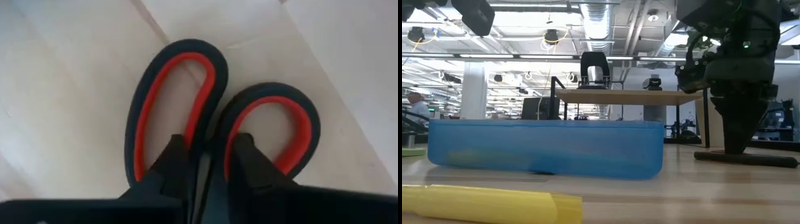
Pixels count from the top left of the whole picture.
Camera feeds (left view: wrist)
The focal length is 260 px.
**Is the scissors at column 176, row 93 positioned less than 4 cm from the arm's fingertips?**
Yes.

